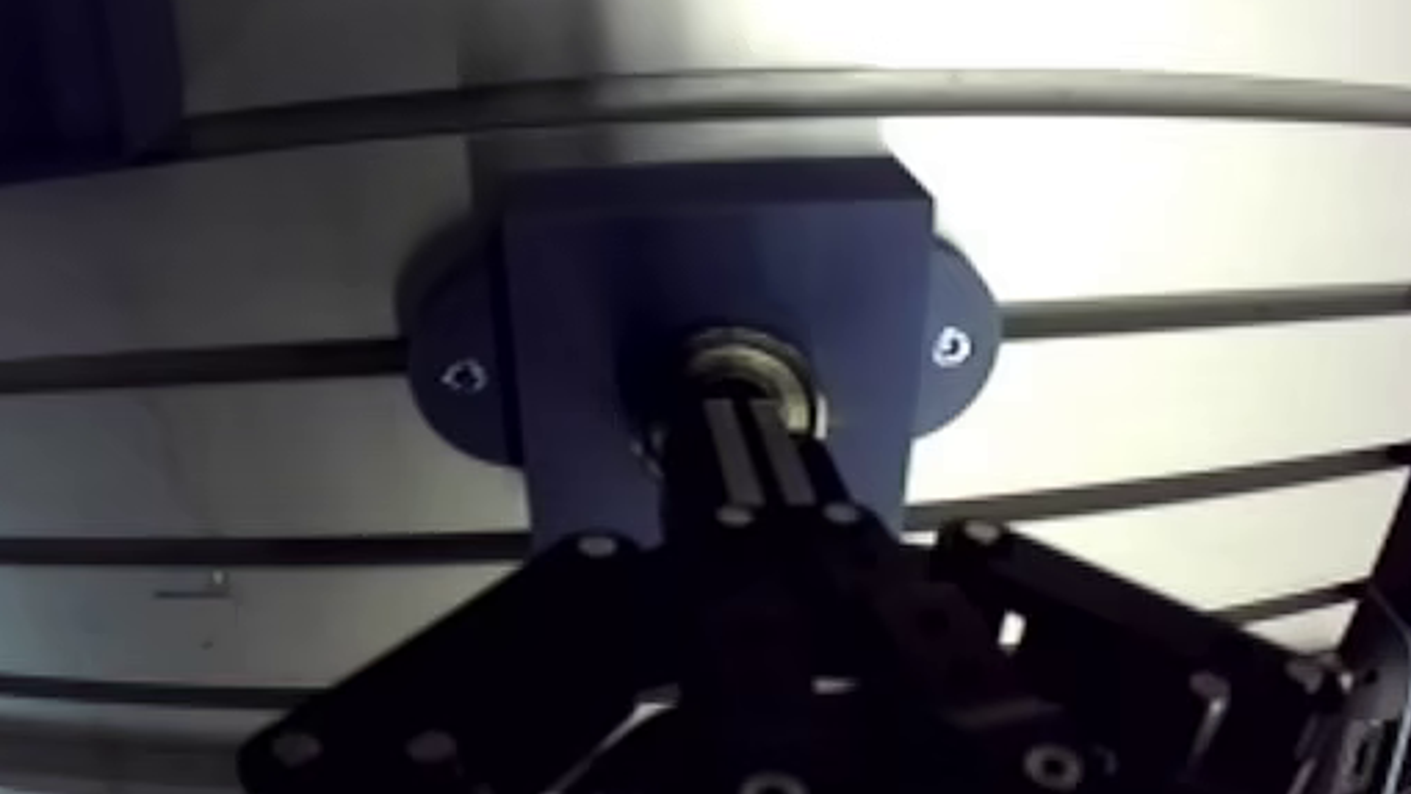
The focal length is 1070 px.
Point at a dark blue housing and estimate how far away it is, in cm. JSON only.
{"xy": [587, 280], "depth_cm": 17.9}
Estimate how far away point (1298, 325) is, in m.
0.210
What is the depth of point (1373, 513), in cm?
23.6
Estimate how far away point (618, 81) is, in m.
0.194
